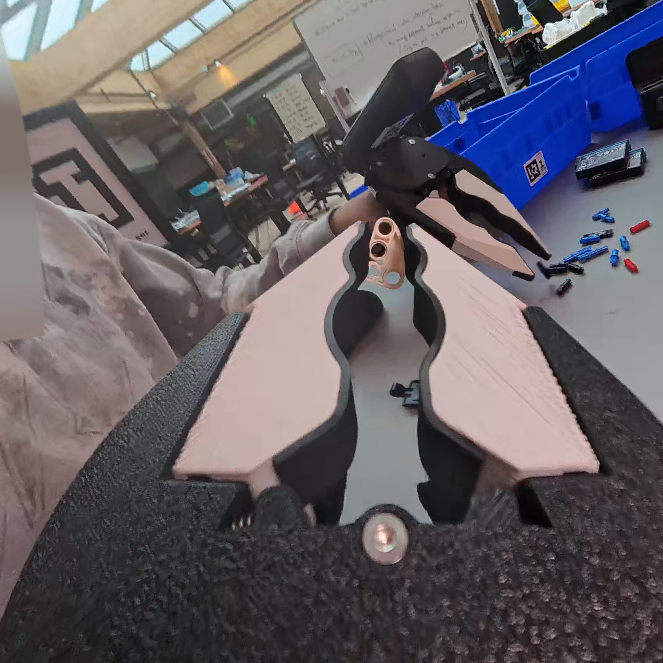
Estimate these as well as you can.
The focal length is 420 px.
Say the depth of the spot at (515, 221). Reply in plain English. The camera sees the spot at (515, 221) at a depth of 304 millimeters.
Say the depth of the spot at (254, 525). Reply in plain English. The camera sees the spot at (254, 525) at a depth of 65 millimeters.
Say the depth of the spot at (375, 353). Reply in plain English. The camera sees the spot at (375, 353) at a depth of 392 millimeters.
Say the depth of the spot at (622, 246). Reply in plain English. The camera sees the spot at (622, 246) at a depth of 289 millimeters.
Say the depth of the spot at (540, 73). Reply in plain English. The camera sees the spot at (540, 73) at a depth of 620 millimeters.
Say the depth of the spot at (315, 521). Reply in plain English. The camera sees the spot at (315, 521) at a depth of 260 millimeters.
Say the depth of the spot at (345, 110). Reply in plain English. The distance from the camera to the spot at (345, 110) is 2331 millimeters.
